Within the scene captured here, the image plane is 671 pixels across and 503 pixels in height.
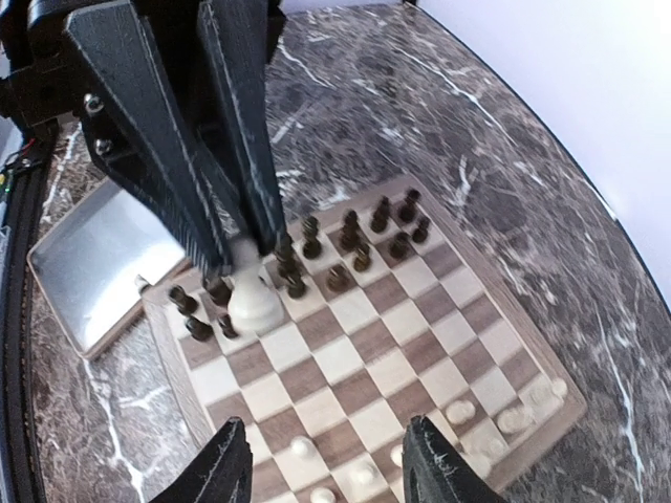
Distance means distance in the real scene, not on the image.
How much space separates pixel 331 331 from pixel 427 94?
368 mm

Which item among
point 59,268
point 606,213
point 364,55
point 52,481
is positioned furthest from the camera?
point 364,55

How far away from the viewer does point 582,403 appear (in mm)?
232

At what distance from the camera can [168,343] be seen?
10.59 inches

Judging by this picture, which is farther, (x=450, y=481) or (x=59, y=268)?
(x=59, y=268)

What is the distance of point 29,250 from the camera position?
13.34 inches

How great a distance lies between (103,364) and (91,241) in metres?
0.142

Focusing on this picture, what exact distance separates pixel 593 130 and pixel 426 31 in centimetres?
35.5

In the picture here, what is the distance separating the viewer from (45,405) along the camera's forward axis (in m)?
0.255

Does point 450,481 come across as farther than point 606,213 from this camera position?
No

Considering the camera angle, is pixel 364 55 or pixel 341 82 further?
pixel 364 55

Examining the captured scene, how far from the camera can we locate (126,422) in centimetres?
25.6

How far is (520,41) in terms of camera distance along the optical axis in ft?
1.479

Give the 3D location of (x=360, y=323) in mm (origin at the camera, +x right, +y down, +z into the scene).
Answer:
(27, 56, 278)

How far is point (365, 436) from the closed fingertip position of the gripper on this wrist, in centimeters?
16.4

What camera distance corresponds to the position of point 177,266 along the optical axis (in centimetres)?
32.3

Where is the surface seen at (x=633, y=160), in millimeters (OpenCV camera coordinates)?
(396, -117, 333)

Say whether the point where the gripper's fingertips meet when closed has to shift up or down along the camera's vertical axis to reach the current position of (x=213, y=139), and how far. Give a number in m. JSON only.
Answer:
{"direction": "up", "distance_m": 0.082}

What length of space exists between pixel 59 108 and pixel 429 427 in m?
0.154

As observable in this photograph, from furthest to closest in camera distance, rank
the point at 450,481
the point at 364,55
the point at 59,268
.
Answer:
the point at 364,55 > the point at 59,268 > the point at 450,481

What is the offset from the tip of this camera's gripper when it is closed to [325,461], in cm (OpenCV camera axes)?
(0.0, 9.6, 13.1)

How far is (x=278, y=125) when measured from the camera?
1.400ft

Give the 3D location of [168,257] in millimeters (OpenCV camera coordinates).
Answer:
(-155, 5, 332)

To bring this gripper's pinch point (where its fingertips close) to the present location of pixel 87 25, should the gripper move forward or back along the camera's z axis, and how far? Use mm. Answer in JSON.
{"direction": "back", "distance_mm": 32}

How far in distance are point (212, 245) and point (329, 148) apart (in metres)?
0.343

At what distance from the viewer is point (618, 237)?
349 millimetres

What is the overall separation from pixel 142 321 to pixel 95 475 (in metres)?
0.154
